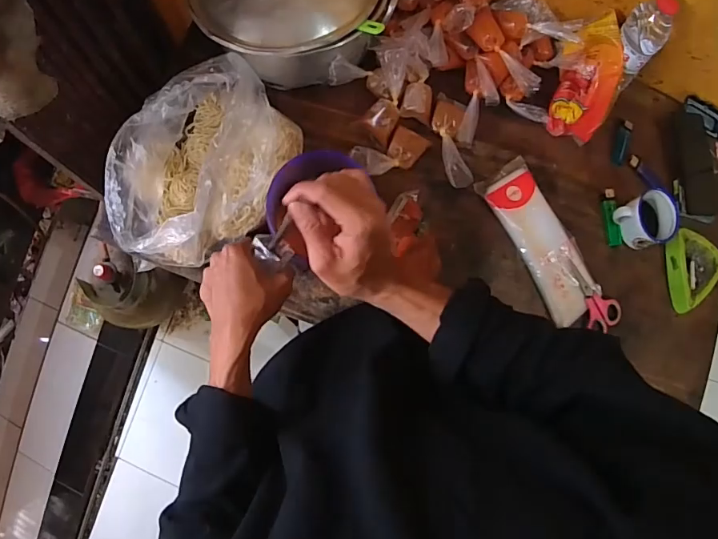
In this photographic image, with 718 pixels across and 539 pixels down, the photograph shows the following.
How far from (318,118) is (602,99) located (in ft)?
1.367

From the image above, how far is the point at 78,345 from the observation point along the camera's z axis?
1.342 m

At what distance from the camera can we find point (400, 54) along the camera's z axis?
0.592 meters

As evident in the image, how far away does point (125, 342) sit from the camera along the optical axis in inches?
51.92

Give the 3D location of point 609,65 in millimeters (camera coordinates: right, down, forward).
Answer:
(370, -263, 592)

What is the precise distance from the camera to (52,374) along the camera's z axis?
1333 millimetres

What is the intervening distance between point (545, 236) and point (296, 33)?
41.3cm

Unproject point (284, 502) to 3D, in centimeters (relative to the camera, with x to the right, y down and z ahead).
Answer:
(-4.7, 17.9, 34.5)

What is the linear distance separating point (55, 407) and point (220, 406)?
1.244 meters

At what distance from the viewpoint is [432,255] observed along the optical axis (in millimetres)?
592

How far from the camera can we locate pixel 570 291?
61.7 centimetres

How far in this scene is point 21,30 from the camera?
1.146 ft

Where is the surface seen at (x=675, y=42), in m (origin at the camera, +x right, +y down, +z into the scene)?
(0.507, -0.307, 0.581)

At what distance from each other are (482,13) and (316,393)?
531 mm

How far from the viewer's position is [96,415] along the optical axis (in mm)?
1287

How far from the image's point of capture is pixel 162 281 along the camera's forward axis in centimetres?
121.1

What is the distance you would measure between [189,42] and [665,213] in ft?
2.974

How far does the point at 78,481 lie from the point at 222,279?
124.6cm
